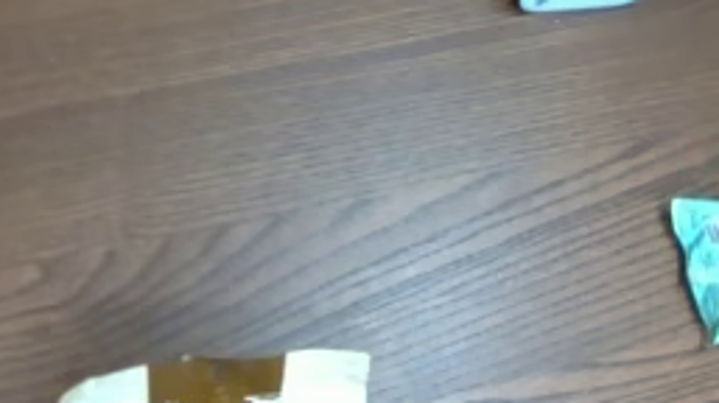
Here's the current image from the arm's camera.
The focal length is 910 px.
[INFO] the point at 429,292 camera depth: 0.53 metres.
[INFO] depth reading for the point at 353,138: 0.55 metres.
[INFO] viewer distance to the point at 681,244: 0.55 metres.
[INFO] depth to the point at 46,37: 0.55 metres.
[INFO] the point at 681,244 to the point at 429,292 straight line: 0.16 metres.
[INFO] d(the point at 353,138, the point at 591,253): 0.16 metres.
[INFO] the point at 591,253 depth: 0.55 metres.
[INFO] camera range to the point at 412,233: 0.54 metres.
